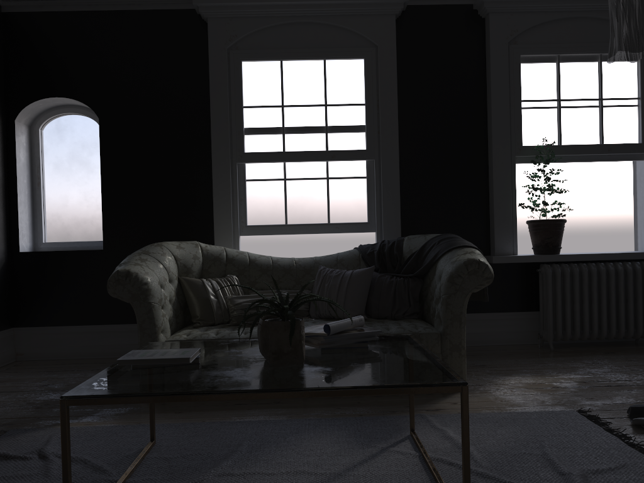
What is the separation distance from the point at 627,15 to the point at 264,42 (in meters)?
3.78

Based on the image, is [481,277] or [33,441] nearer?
[33,441]

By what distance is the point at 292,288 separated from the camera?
16.1 feet

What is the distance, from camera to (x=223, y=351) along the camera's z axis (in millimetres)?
2707

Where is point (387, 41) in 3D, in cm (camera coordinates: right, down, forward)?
(64, -208, 549)

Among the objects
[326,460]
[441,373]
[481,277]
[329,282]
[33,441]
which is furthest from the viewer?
[329,282]

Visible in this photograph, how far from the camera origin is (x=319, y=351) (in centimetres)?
264

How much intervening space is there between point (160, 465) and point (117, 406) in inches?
48.9

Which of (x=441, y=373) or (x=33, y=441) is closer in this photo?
(x=441, y=373)

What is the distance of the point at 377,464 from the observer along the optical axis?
2.69 meters

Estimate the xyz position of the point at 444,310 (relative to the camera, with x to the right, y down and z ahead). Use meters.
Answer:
(0.88, 0.42, 4.02)

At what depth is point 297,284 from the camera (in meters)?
4.93

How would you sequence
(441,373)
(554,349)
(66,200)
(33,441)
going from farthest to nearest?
1. (66,200)
2. (554,349)
3. (33,441)
4. (441,373)

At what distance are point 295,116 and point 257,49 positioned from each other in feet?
2.46

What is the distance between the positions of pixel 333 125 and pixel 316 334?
133 inches

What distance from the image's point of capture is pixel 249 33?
5.47m

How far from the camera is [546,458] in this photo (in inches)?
106

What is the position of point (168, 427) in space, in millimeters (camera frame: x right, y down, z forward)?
(-919, 1044, 3332)

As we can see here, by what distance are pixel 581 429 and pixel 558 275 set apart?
97.6 inches

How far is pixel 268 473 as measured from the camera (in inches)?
102

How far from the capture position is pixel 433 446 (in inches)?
114

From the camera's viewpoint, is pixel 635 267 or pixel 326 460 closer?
pixel 326 460

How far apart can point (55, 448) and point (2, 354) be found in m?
2.80
